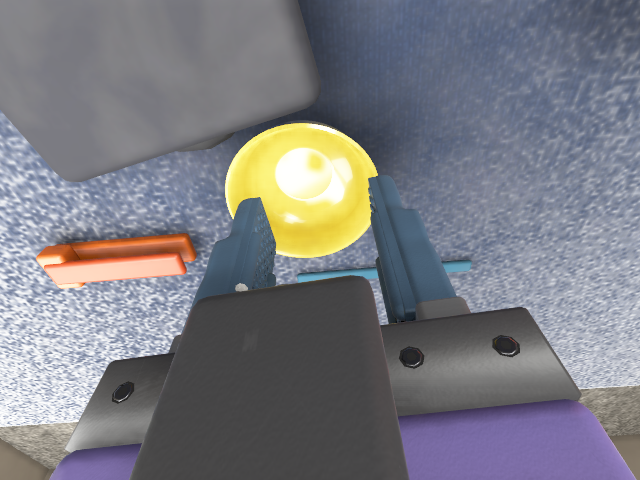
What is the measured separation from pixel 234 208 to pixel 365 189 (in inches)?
2.82

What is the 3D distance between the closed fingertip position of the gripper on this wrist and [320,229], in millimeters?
51

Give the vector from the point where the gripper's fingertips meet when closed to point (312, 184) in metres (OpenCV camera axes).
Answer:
(-0.004, -0.020, 0.045)

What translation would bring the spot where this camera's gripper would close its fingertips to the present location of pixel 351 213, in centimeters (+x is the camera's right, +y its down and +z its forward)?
(1.9, -0.3, 4.2)

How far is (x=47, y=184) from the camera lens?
207mm

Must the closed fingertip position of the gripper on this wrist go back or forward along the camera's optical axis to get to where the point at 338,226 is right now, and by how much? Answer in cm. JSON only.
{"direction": "forward", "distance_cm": 4.6}

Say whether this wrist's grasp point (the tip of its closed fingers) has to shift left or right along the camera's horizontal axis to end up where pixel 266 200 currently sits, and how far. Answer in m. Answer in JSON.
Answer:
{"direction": "left", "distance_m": 0.032}

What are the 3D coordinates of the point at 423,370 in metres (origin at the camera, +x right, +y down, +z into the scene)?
(0.019, 0.025, 0.064)

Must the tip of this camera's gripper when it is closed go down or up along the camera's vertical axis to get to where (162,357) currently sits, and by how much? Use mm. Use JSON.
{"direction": "down", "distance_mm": 40}

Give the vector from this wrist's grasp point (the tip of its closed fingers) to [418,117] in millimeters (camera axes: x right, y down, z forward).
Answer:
(55, -55, 28)

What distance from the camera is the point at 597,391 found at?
1836mm

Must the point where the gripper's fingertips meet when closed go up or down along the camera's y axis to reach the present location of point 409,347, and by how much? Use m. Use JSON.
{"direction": "down", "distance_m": 0.034}

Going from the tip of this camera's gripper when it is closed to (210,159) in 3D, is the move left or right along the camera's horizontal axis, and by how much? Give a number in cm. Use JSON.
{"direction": "left", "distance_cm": 6.4}

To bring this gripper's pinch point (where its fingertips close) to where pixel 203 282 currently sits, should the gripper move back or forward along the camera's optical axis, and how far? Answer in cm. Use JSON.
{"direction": "back", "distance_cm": 4.6}

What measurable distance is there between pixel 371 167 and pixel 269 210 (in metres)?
0.07

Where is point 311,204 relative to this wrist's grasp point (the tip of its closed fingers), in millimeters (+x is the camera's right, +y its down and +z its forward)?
(-5, -9, 52)

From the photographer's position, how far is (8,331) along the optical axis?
29.2 cm

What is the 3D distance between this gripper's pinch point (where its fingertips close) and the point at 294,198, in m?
0.05

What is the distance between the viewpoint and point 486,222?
0.23m

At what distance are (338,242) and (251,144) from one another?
0.07 meters
